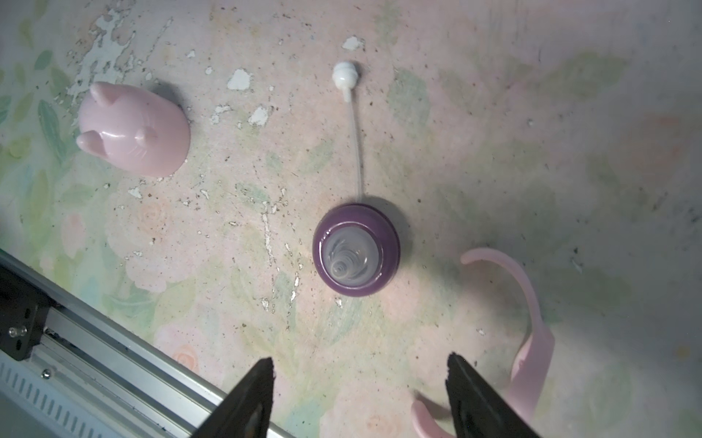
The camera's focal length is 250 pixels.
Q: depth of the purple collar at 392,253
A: ~17.7 cm
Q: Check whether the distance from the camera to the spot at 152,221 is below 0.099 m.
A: no
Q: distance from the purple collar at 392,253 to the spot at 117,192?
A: ~27.1 cm
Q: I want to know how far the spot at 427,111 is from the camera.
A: ~18.8 cm
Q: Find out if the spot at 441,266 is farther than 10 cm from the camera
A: yes
